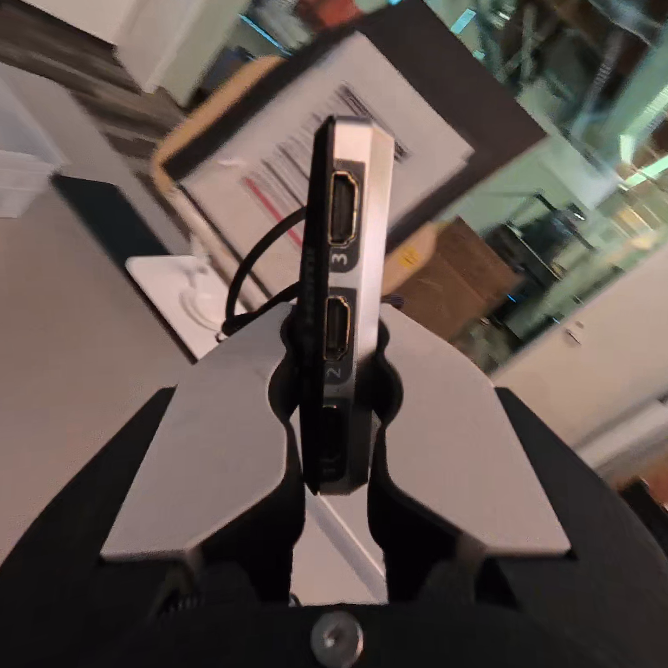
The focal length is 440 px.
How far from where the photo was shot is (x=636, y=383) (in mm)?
3623

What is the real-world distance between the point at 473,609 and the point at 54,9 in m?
3.831

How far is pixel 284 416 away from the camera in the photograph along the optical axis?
0.106 meters

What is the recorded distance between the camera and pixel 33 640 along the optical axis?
54mm

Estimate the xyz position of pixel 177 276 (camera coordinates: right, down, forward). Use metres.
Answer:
(-0.242, -0.088, 0.685)

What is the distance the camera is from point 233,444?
81 mm

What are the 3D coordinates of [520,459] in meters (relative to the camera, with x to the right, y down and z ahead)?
(0.033, 0.022, 0.077)

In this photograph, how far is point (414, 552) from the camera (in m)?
0.071

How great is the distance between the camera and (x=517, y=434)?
0.269 ft

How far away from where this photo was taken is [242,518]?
0.222 ft

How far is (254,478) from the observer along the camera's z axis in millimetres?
74

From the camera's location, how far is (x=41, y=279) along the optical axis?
50.8cm

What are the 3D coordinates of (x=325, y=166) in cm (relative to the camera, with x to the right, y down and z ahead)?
(-0.2, -3.6, 9.3)

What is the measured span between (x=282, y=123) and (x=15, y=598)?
1.884 ft
